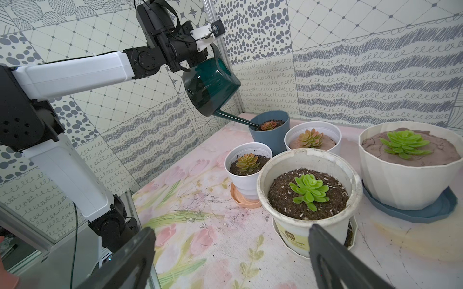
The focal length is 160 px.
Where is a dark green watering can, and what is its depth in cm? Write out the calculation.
Pixel: (210, 87)
Edges: (199, 112), (240, 83)
Apparent span = sqrt((240 - 199)^2 + (112 - 83)^2) = 50 px
True span: about 16.7 cm
Distance from the camera = focal length * true span / apparent span = 160 * 16.7 / 50 = 53.4 cm
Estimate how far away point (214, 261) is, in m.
0.373
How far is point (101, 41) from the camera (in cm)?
58.1
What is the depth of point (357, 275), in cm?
5.9
